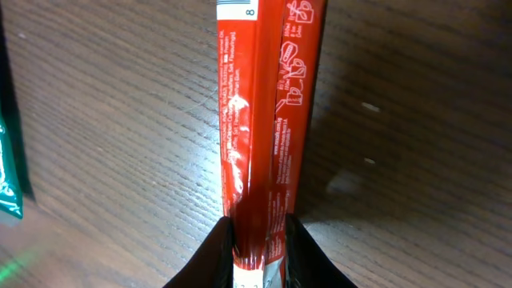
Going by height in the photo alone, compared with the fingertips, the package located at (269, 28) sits higher.
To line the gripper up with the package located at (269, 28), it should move 4 mm to the right and 70 mm up.
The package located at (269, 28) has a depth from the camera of 68 mm.
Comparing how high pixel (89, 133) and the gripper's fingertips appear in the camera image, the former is higher.
